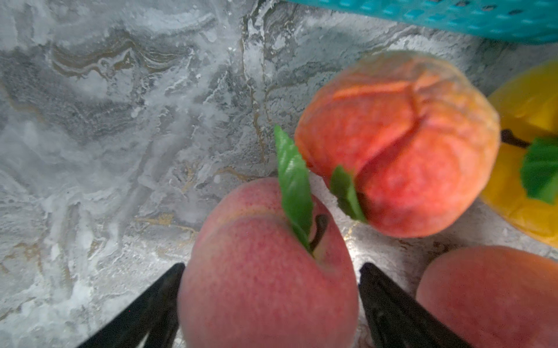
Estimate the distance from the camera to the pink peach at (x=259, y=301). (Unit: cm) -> 6.2
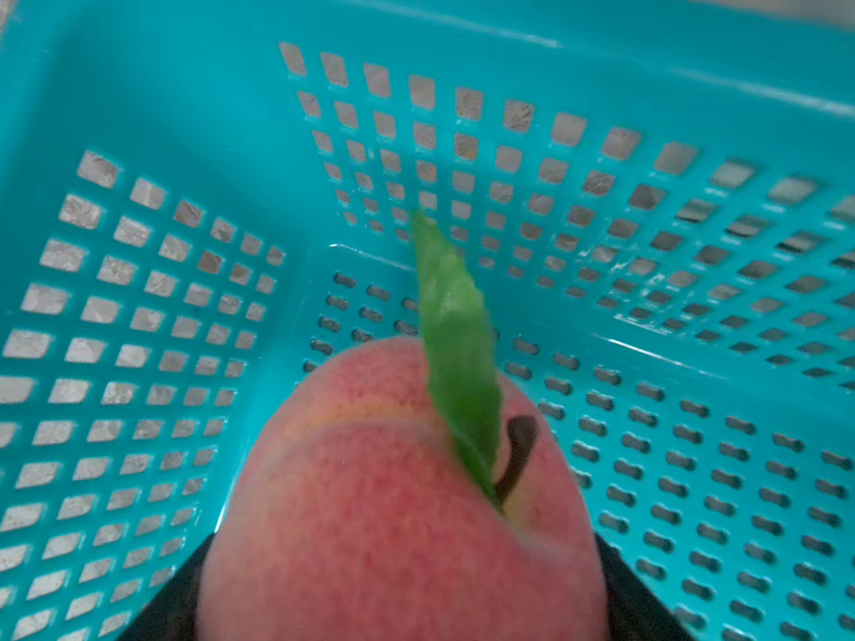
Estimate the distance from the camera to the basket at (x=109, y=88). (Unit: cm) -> 10.2
